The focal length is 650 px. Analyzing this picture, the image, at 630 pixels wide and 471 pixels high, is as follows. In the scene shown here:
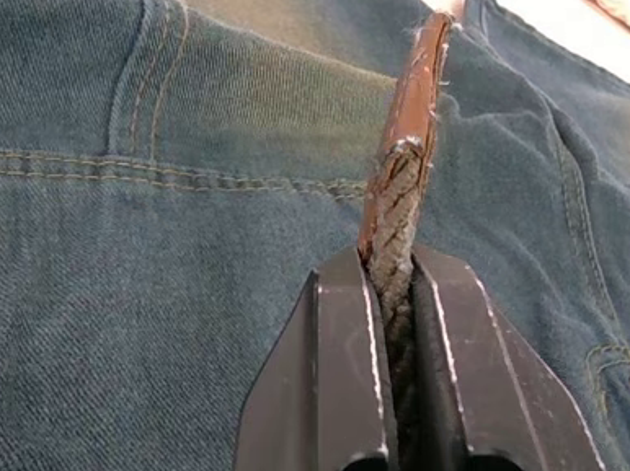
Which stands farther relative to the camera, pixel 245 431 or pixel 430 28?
pixel 430 28

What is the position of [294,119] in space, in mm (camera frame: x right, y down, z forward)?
(-7, -42, 234)

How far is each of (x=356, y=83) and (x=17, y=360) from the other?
161 mm

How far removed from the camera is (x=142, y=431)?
138 millimetres

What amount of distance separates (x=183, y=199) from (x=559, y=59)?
1.124 ft

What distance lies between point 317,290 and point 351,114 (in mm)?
180

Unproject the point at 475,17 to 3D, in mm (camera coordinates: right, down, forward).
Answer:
(102, -139, 402)

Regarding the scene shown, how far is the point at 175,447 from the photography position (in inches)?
5.44

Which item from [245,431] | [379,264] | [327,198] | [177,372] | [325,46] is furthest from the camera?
[325,46]

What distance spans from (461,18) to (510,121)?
0.151m

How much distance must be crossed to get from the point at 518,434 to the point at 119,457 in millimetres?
96

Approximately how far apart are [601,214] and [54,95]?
219 millimetres

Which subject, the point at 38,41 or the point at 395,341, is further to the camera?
the point at 38,41

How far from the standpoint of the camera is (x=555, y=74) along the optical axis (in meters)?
0.420

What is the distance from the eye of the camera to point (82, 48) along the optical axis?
18.8cm

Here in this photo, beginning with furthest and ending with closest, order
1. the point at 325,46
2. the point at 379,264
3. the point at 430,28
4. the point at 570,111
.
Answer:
the point at 570,111, the point at 325,46, the point at 430,28, the point at 379,264

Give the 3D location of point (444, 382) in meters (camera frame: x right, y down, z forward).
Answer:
(0.013, 0.015, 0.066)

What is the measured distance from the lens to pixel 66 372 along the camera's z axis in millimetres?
138

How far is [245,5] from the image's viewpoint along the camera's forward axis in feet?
0.972

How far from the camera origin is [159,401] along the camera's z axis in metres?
0.145

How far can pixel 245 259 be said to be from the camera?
185 millimetres

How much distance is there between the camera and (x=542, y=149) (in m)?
0.280

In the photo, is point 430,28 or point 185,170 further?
point 185,170
